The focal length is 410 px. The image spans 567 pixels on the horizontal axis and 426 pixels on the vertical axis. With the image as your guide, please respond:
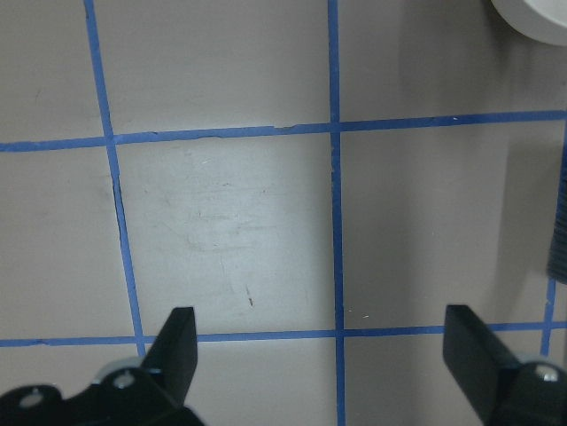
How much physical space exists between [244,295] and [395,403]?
0.231m

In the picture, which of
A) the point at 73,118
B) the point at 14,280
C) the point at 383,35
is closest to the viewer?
the point at 383,35

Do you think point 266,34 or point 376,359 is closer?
point 266,34

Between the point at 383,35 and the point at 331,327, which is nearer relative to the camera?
the point at 383,35

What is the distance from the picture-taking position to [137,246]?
1.534ft

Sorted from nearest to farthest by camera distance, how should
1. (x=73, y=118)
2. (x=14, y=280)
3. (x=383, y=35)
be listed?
(x=383, y=35)
(x=73, y=118)
(x=14, y=280)

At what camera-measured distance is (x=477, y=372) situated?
0.123 m

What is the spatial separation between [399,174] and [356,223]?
0.069 m

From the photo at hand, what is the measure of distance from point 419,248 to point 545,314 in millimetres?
169

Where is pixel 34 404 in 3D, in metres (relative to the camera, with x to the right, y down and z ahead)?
(-0.053, 0.040, 0.085)

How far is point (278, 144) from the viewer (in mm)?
436

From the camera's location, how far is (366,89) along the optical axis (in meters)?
0.421

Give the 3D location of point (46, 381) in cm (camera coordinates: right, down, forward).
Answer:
(-30.4, 21.1, 51.3)

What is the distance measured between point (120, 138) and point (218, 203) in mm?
123

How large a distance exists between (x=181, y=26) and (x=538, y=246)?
44.4 centimetres

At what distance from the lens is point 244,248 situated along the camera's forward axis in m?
0.464

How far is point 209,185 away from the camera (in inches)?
17.67

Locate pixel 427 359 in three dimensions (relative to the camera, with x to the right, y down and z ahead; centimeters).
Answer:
(16.3, 17.6, 49.2)

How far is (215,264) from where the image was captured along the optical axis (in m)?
0.470

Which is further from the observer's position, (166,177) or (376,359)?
(376,359)

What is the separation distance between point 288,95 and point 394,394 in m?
0.373

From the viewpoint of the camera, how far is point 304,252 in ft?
1.521

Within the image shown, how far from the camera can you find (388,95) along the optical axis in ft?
1.383
